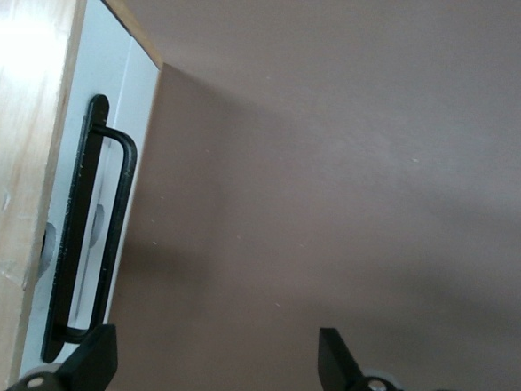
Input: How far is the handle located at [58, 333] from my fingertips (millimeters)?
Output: Roughly 147 mm.
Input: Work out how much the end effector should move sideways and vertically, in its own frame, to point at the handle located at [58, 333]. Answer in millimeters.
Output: Left: 120 mm / down: 29 mm.
